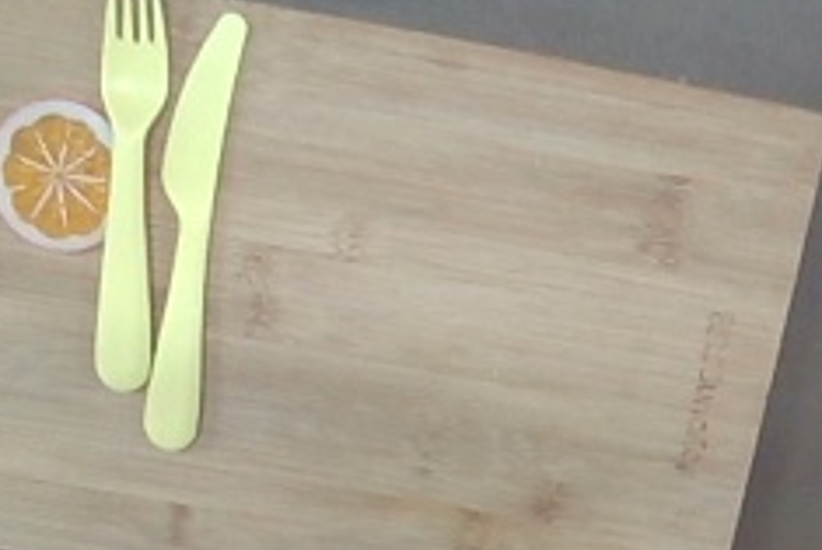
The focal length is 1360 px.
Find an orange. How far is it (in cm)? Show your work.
Position in the image: (54, 145)
Opposite edges: (50, 99), (50, 246)
Size in pixels = 246 − 99 = 147 px
Actual size ≈ 5.6 cm
Distance = focal length × actual size ÷ size in pixels = 1360 × 5.6 ÷ 147 = 51.8 cm
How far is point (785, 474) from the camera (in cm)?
57.3
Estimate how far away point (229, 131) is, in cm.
52.1
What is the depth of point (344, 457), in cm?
55.7
